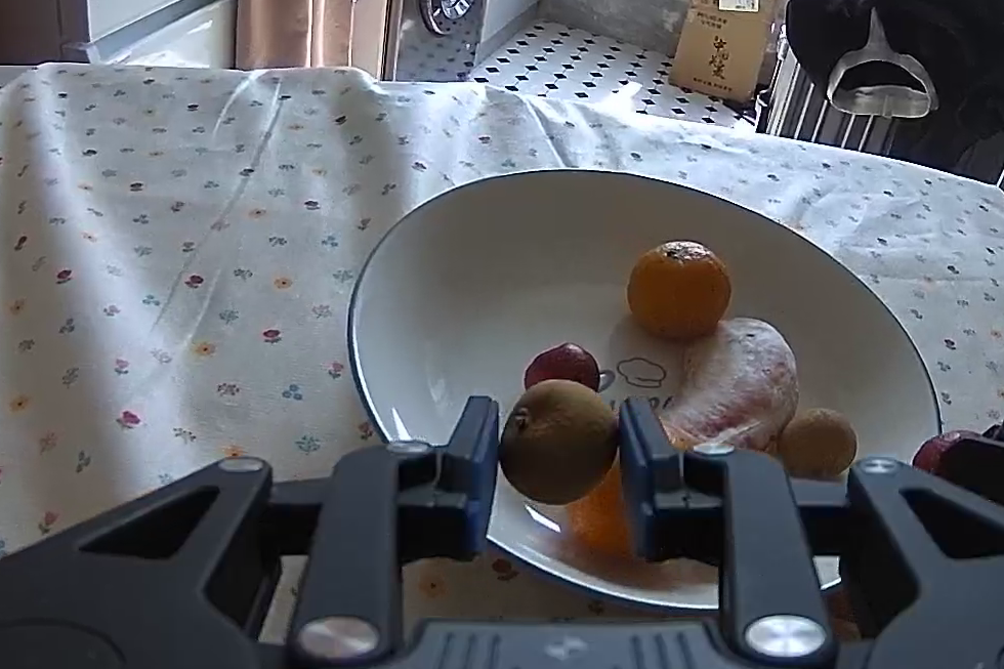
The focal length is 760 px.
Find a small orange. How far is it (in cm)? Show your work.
Position in the image: (675, 283)
Opposite edges: (627, 290), (730, 290)
Apparent size = 730 - 627 = 103 px
Actual size ≈ 4.0 cm
Distance from the camera = focal length × actual size / apparent size = 760 × 4.0 / 103 = 29.5 cm
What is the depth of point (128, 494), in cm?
18.3
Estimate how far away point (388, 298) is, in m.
0.25
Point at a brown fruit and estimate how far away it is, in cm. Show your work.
Position in the image: (556, 449)
Opposite edges: (539, 501), (579, 383)
Apparent size = √((579 - 539)² + (501 - 383)²) = 125 px
Actual size ≈ 2.4 cm
Distance from the camera = focal length × actual size / apparent size = 760 × 2.4 / 125 = 14.6 cm
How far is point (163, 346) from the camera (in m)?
0.24
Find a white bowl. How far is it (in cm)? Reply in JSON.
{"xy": [505, 268], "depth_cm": 29.7}
